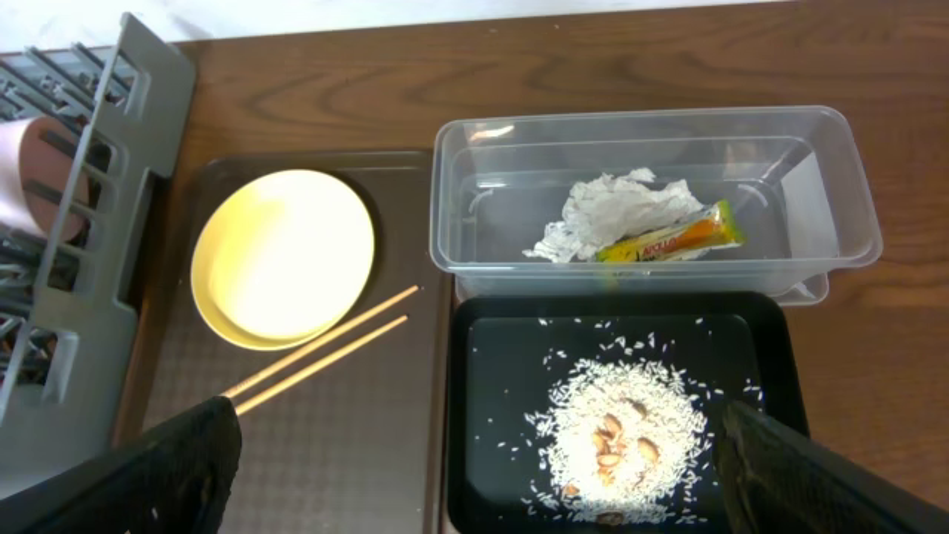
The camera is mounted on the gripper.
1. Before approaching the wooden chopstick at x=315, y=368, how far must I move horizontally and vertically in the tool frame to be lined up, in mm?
left: 145, down: 199
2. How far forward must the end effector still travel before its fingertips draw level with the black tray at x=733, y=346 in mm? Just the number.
274
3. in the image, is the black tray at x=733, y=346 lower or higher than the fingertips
higher
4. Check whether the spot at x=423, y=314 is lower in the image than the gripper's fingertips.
no
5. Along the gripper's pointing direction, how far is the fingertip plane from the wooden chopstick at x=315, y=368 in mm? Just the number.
290
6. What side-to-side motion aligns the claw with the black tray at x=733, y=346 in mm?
right: 223
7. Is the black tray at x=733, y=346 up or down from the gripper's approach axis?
down
